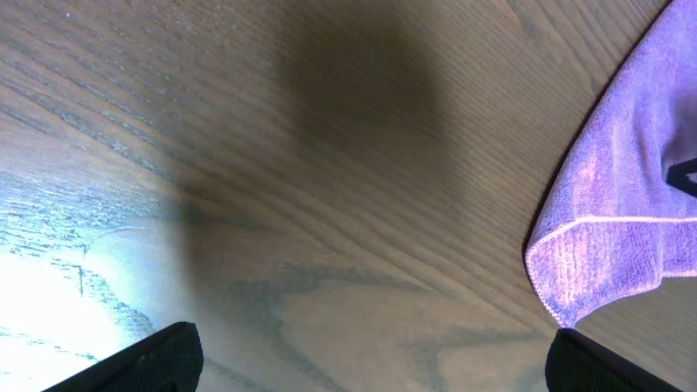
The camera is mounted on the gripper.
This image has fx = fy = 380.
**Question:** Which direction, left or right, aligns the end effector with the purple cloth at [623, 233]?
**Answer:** Right

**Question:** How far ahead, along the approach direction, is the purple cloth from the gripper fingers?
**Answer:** ~19.4 cm

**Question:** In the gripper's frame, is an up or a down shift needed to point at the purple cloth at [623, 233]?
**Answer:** Down

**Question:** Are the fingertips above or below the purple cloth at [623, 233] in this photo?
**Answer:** Below

